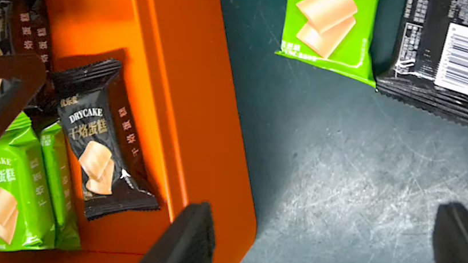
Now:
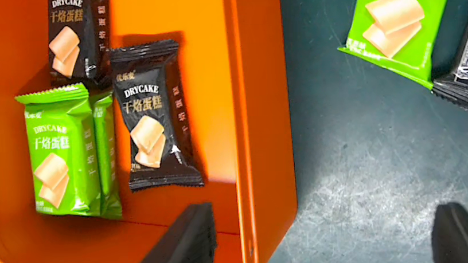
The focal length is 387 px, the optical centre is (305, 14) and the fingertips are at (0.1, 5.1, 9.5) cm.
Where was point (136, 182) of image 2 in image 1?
[90, 210]
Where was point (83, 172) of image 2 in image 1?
[32, 205]
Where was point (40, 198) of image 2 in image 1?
out of view
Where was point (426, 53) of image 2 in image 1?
[363, 50]
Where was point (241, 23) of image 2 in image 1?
[159, 36]
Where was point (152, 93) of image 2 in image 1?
[96, 116]
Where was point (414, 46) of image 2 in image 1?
[350, 43]
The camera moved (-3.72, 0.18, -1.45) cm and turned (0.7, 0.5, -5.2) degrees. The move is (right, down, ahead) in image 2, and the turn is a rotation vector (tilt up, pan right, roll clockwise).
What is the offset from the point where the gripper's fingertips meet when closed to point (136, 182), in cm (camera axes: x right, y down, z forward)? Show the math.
Same point in image 1: (90, 210)
Lens distortion: small
Corrected for the turn = (90, 210) rotated by (-0.7, -0.5, 5.2) degrees = (67, 196)
Parallax in x = 67 − 136 = -69 px
Pixels from centre = 67 − 305 = -238 px
Depth = (focal length × move right − pixels from centre × move ahead) / parallax = (387 × (-3.72) − (-238) × (-1.45)) / (-69) = (-1439.64 − 345.1) / (-69) = -1784.74 / (-69) = 25.9 cm
Right of the camera ≈ -11.4 cm
Down from the camera ≈ 10.5 cm
Offset = (right, down, depth) − fingertips = (-11.4, 10.5, 25.9) − (0.1, 5.1, 9.5) = (-11.5, 5.4, 16.4) cm
Would closing now pinch that exact spot? no
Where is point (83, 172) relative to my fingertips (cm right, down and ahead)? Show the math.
Same point in image 1: (32, 205)
Lens distortion: small
Corrected for the turn = (32, 205) rotated by (-0.7, -0.5, 5.2) degrees = (9, 186)
Parallax in x = 9 − 83 = -74 px
Pixels from centre = 9 − 305 = -296 px
Depth = (focal length × move right − pixels from centre × move ahead) / parallax = (387 × (-3.72) − (-296) × (-1.45)) / (-74) = (-1439.64 − 429.2) / (-74) = -1868.84 / (-74) = 25.3 cm
Right of the camera ≈ -14.6 cm
Down from the camera ≈ 9.7 cm
Offset = (right, down, depth) − fingertips = (-14.6, 9.7, 25.3) − (0.1, 5.1, 9.5) = (-14.7, 4.6, 15.8) cm
Would closing now pinch that exact spot? no
